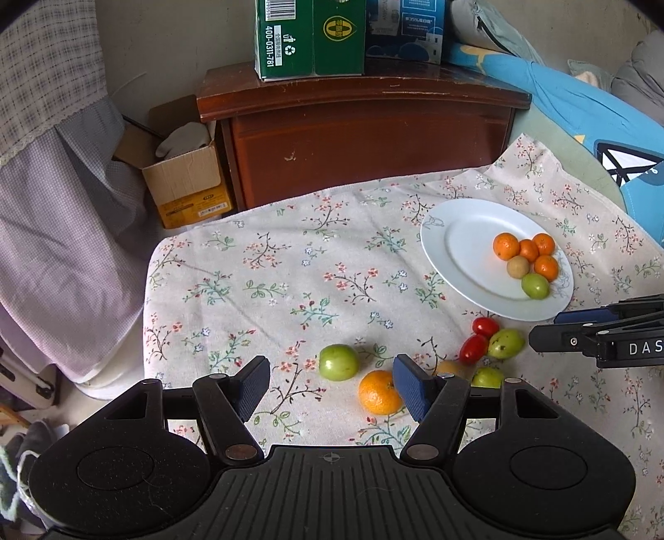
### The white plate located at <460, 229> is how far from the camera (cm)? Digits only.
36.1

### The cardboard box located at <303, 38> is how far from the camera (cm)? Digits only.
24.2

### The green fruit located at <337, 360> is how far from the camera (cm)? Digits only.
22.6

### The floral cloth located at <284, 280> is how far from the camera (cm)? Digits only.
31.5

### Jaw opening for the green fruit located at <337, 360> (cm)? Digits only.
3.0

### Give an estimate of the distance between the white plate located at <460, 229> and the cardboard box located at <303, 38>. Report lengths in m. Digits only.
0.289

